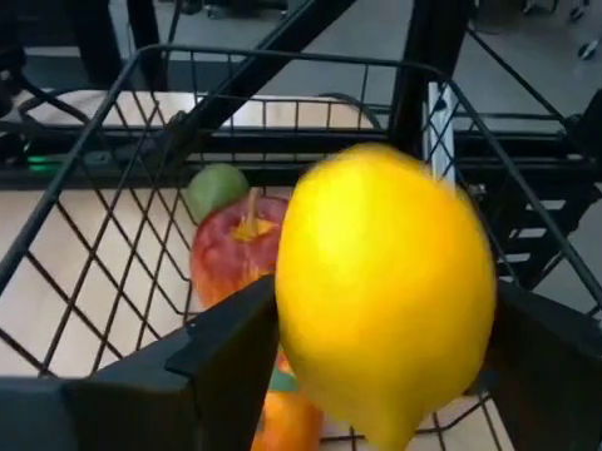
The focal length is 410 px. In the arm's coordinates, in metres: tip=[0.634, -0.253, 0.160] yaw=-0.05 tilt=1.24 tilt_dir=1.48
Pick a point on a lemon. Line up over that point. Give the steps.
Lemon: at (385, 295)
Where the gripper would land: (379, 300)
Gap right in the image ≈ -0.005 m
Gap up in the image ≈ -0.023 m
Image right, in the arm's axes = (cos(yaw), sin(yaw)) = (cos(-0.05), sin(-0.05)) = (0.999, -0.050)
Image up, in the arm's axes = (-sin(yaw), cos(yaw)) = (0.050, 0.999)
Move = gap right × image right + gap up × image up = -0.005 × (0.999, -0.050) + (-0.023) × (0.050, 0.999) = (-0.006, -0.023) m
Goal = tip + move = (0.634, -0.253) + (-0.006, -0.023) = (0.628, -0.276) m
Length of the move = √((-0.006)² + (-0.023)²) = 0.024 m
Lined up before the move (within 0.02 m)? 0.024 ≥ 0.02, so no
